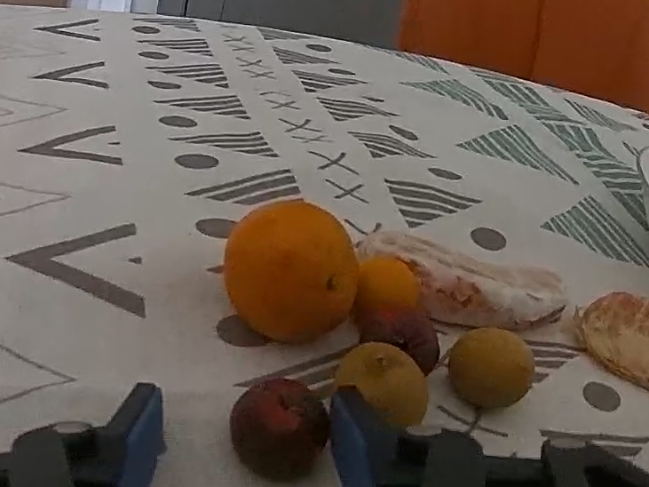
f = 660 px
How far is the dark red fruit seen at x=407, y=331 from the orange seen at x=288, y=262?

4.1 centimetres

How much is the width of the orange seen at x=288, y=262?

3.9 centimetres

